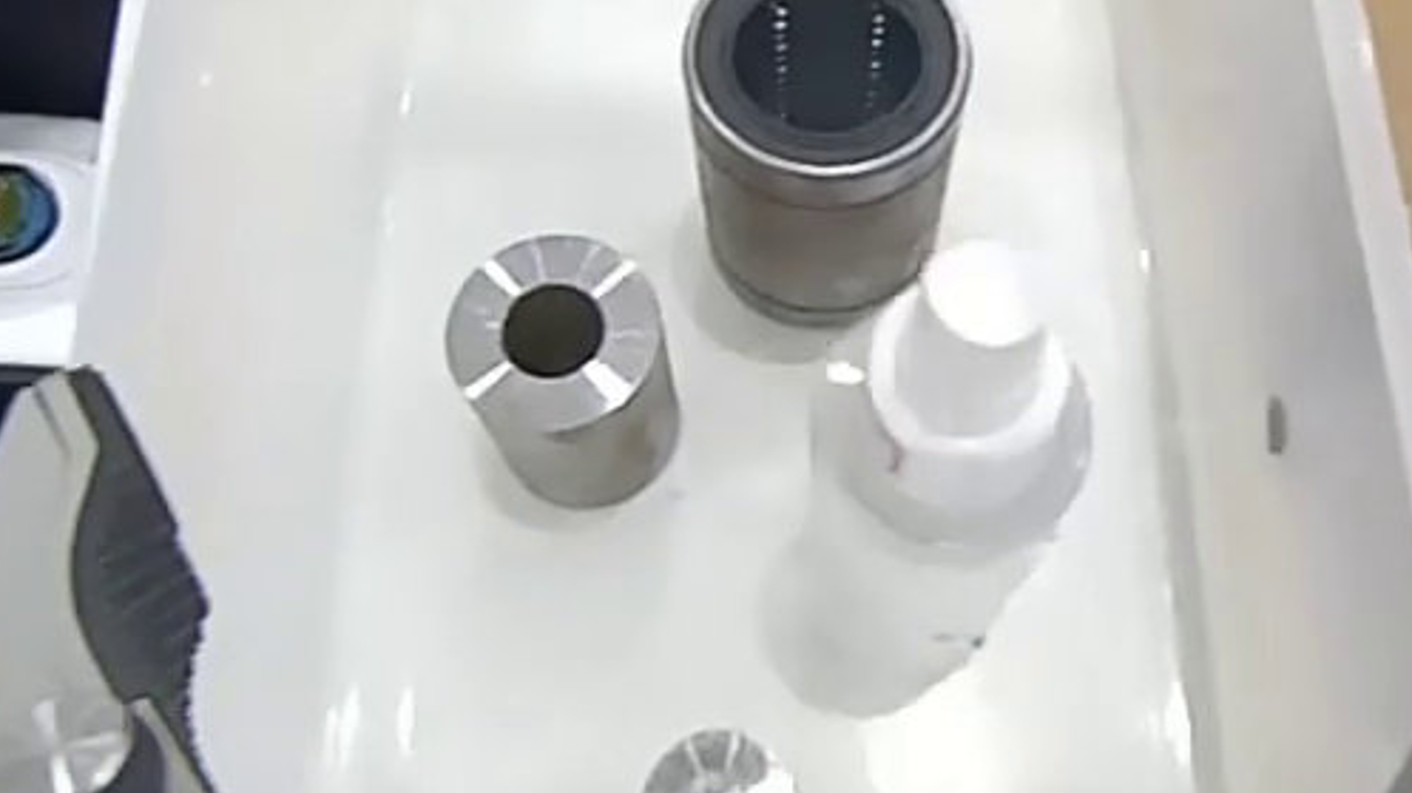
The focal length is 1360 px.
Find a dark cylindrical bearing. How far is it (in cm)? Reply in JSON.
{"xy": [822, 55], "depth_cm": 26.7}
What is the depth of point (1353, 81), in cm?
21.1
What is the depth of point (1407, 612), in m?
0.19
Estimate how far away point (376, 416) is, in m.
0.28
